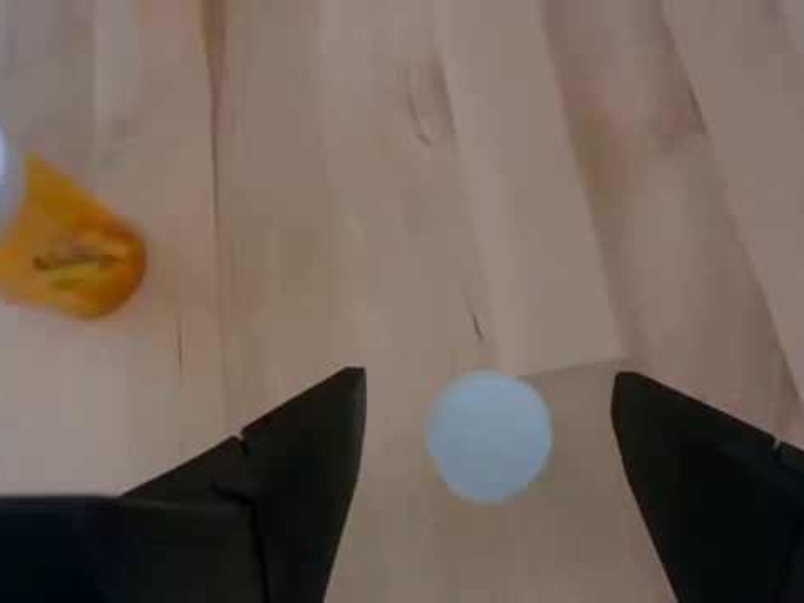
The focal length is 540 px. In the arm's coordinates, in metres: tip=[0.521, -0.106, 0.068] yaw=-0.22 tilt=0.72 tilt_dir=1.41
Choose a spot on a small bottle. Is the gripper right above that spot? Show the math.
Small bottle: at (24, 242)
Spot straight below the gripper: (500, 406)
Error right in the picture ≈ -0.124 m
Error up in the picture ≈ 0.046 m
Picture right, in the arm's axes = (cos(yaw), sin(yaw)) = (cos(-0.22), sin(-0.22)) = (0.976, -0.218)
Picture up, in the arm's axes = (-sin(yaw), cos(yaw)) = (0.218, 0.976)
Move = error right * picture right + error up * picture up = -0.124 * (0.976, -0.218) + 0.046 * (0.218, 0.976) = (-0.111, 0.072) m
New position = tip + move = (0.521, -0.106) + (-0.111, 0.072) = (0.410, -0.034) m
Length of the move = sqrt((-0.111)^2 + 0.072^2) = 0.132 m
Lined up (within 0.02 m)? 0.132 >= 0.02, so no
